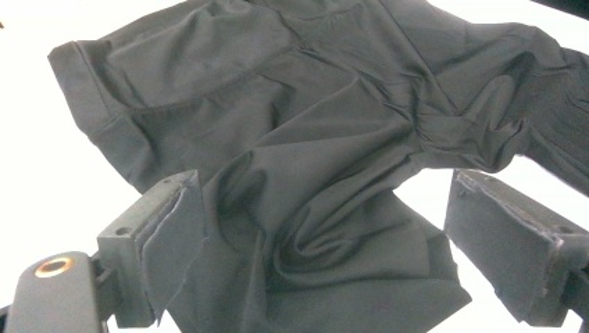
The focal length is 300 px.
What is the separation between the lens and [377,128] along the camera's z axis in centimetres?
20.9

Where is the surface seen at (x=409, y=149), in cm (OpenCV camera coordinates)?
(8.0, -1.2, 20.8)

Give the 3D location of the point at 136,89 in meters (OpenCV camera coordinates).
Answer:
(-0.116, -0.057, 0.223)

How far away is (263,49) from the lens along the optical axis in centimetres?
25.6

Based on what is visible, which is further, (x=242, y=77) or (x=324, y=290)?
(x=242, y=77)

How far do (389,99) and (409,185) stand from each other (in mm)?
72

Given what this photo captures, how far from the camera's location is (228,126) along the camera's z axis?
0.210m

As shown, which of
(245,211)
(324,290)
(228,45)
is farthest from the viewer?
(228,45)

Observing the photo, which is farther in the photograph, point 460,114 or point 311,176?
point 460,114

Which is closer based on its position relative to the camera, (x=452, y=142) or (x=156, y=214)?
(x=156, y=214)

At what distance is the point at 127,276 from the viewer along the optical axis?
6.1 centimetres

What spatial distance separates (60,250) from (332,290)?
0.150 m

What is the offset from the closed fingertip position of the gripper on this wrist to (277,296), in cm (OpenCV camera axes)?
(-1.9, 5.8, 3.6)

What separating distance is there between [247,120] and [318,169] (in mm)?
68

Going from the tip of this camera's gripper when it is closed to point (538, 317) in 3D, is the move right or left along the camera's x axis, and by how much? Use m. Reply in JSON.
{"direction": "right", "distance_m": 0.041}

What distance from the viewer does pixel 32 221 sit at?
173mm

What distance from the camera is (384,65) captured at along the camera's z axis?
0.830 ft

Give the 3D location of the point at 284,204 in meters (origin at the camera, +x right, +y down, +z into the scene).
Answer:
(-0.005, 0.022, 0.170)

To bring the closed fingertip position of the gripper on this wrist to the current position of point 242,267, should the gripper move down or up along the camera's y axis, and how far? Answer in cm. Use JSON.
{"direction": "down", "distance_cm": 4.5}

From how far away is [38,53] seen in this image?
0.256 metres

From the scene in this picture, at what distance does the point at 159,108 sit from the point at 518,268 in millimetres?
211

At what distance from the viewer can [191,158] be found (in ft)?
0.633

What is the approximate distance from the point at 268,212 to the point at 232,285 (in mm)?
42

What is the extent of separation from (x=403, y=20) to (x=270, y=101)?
0.478ft

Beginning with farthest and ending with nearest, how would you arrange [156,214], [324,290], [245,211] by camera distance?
1. [245,211]
2. [324,290]
3. [156,214]

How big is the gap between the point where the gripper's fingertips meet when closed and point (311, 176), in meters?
0.065

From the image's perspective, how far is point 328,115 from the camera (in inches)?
8.41
